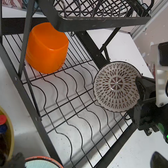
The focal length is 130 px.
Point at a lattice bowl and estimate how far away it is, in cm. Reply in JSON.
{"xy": [115, 86], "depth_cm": 32.6}
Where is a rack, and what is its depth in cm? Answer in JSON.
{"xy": [102, 24], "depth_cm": 18.5}
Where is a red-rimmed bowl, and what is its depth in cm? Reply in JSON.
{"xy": [47, 159], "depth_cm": 21.6}
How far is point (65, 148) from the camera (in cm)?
31.4
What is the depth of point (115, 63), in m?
0.304
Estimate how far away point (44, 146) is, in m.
0.296
